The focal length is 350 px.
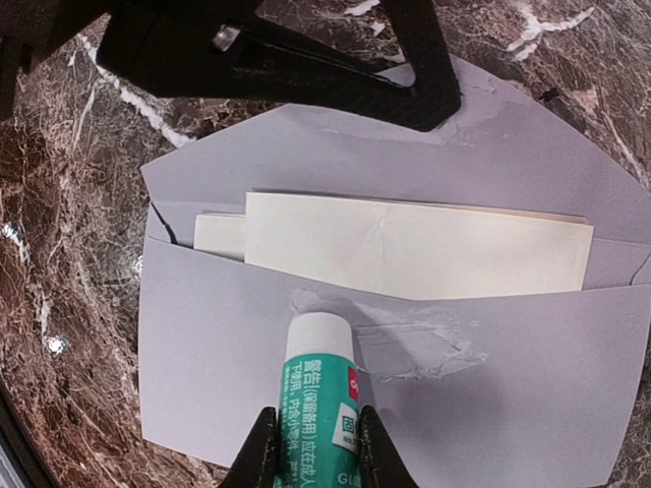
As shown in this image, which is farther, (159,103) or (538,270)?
(159,103)

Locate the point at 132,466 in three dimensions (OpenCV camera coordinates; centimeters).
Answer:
(-9.3, 11.3, 13.6)

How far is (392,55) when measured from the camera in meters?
0.124

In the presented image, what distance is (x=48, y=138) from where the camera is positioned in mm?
155

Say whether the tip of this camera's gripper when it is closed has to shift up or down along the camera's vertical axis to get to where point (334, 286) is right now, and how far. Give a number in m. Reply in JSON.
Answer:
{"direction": "up", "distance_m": 0.037}

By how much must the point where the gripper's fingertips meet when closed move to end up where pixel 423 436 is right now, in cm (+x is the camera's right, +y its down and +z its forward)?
(4.0, 2.0, 2.0)

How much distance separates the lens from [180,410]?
130mm

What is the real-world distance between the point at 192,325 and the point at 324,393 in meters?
0.069

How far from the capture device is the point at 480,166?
10.6 centimetres

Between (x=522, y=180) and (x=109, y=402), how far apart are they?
8.00 inches

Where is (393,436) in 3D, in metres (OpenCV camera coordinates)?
(0.029, 0.072, 0.115)

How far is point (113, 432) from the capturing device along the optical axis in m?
0.138

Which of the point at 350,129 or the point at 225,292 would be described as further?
the point at 225,292

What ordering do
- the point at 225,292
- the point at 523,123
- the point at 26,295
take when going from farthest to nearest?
1. the point at 26,295
2. the point at 225,292
3. the point at 523,123

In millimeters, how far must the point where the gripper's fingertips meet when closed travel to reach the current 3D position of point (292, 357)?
21

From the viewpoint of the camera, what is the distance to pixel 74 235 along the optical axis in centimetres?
14.6

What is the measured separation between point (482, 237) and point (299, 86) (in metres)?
0.079

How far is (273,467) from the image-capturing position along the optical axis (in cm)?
6.6

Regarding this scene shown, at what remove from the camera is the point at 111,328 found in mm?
140

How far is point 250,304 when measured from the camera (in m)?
0.125

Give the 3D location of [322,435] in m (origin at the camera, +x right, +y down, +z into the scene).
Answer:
(0.002, 0.046, 0.075)

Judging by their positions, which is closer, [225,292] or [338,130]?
[338,130]

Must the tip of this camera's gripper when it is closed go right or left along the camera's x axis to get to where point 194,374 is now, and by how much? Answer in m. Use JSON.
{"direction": "left", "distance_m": 0.049}

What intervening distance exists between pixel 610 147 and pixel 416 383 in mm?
127

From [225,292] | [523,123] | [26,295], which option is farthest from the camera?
[26,295]

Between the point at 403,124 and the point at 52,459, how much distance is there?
26.2 centimetres

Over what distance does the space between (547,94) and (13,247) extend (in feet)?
0.950
